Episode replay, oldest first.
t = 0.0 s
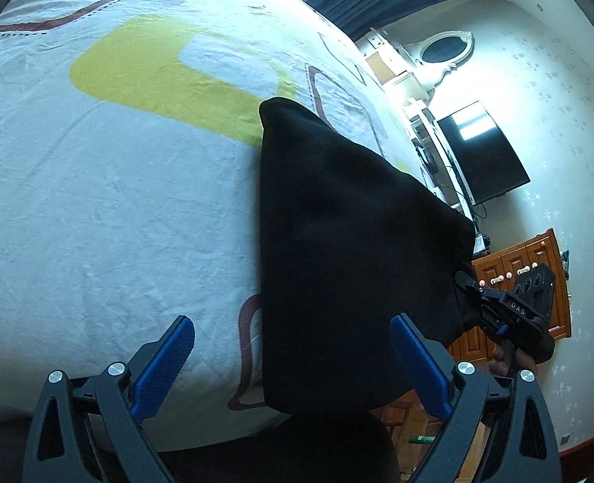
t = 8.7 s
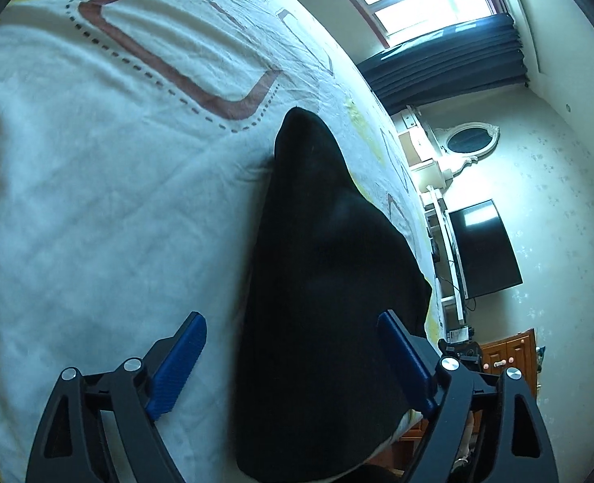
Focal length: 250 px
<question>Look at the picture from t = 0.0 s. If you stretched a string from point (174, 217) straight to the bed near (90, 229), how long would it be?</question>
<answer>About 2.0 in</answer>
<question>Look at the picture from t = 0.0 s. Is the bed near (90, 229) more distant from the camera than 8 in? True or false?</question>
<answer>False</answer>
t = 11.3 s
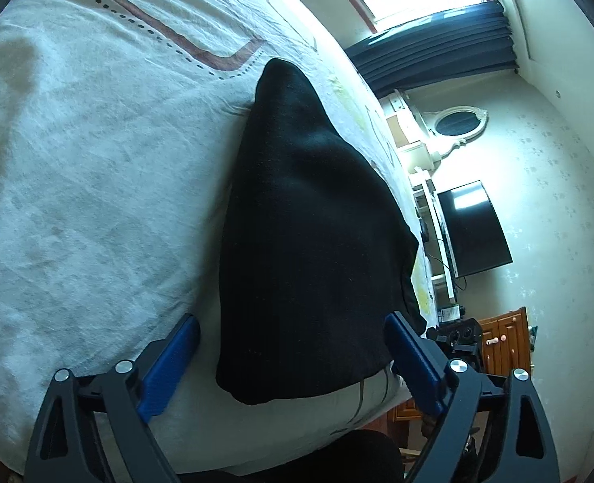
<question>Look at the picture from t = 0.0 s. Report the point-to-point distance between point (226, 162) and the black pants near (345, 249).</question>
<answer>About 4.3 in</answer>
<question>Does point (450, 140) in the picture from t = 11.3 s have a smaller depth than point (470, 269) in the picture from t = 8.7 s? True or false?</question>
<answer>False</answer>
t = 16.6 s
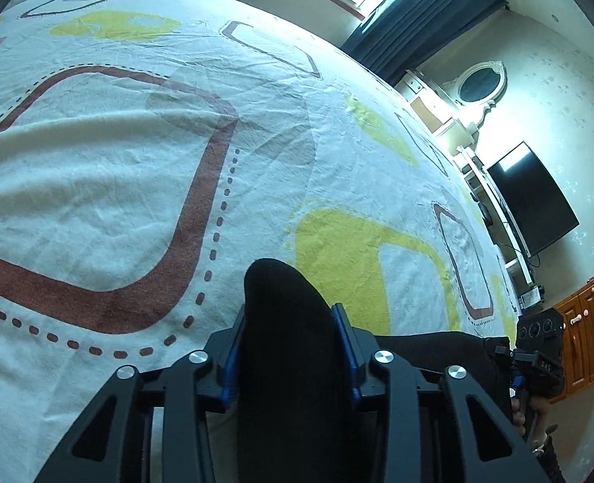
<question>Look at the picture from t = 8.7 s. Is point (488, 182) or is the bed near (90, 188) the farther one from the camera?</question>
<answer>Point (488, 182)</answer>
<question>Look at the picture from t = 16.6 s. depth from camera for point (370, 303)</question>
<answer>About 7.1 in</answer>
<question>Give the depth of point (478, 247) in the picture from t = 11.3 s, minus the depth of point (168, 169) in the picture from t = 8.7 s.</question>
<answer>59.4 in</answer>
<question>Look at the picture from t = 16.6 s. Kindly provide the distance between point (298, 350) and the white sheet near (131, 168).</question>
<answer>About 5.5 in</answer>
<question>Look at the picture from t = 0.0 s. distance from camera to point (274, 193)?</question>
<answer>About 6.9 in</answer>
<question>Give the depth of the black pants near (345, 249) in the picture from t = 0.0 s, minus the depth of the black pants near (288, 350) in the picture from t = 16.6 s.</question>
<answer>2.9 in</answer>
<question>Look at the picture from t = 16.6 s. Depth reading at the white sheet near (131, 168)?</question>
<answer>About 4.9 in</answer>
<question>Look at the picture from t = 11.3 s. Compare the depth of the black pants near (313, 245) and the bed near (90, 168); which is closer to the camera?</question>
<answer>The bed</answer>
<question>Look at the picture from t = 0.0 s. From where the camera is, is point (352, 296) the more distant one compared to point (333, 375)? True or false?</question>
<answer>True</answer>
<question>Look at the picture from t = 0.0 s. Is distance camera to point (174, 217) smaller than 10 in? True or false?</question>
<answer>True</answer>
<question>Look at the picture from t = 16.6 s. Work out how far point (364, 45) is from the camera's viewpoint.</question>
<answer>About 83.6 in</answer>
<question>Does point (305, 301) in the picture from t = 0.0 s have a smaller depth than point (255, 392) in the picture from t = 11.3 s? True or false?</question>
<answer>False</answer>
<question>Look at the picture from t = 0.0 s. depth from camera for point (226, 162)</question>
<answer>About 7.0 in</answer>
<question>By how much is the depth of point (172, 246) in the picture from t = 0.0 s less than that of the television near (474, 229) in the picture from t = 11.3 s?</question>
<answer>62.6 in</answer>
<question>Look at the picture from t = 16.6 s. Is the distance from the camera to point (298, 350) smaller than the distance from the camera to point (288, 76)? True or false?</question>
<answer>True</answer>
